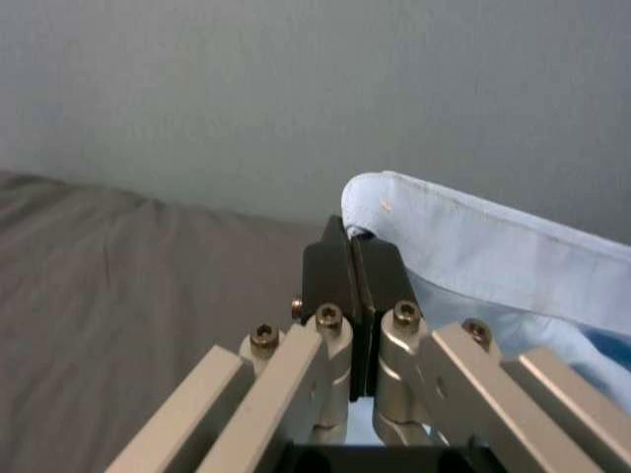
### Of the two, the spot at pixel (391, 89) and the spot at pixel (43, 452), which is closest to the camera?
Pretty sure it's the spot at pixel (43, 452).

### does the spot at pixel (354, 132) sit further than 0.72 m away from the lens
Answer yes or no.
No.

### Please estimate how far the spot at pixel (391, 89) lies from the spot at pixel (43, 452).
They're about 0.421 m apart.

